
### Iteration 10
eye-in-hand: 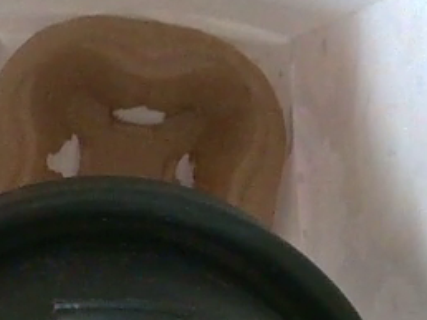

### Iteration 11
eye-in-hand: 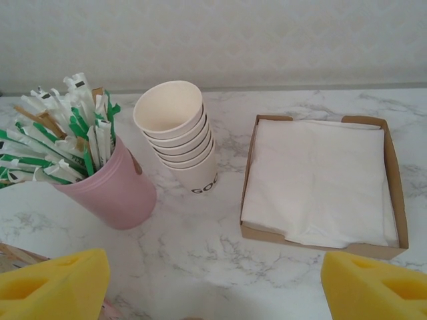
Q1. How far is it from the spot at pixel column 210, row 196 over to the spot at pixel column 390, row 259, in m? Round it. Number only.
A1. 0.28

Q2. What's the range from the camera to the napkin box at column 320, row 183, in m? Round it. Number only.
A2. 0.39

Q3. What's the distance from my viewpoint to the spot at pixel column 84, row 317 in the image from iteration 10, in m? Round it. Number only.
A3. 0.07

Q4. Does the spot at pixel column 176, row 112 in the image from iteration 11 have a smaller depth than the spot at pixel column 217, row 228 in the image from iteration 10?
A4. No.

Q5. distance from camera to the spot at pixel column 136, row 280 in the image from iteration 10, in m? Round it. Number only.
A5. 0.08

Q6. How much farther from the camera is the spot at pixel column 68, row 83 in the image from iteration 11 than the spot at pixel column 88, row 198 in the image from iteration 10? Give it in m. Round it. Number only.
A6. 0.25

